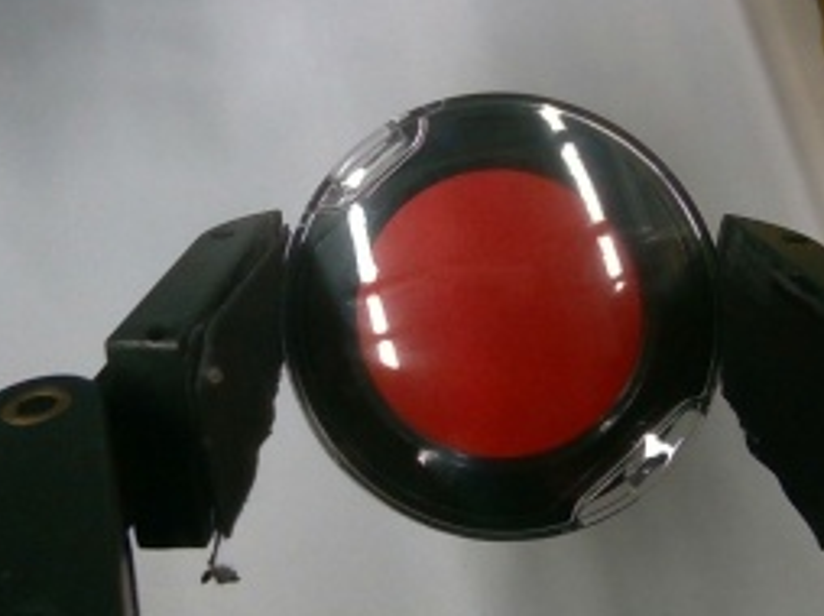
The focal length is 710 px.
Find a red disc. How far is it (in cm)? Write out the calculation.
Location: (497, 299)
Opposite edges: (499, 170), (499, 455)
Apparent size = 455 - 170 = 285 px
Real size ~ 3.4 cm
Distance = focal length * real size / apparent size = 710 * 3.4 / 285 = 8.5 cm
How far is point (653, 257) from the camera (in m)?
0.09
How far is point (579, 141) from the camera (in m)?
0.09
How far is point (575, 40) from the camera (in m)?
0.23
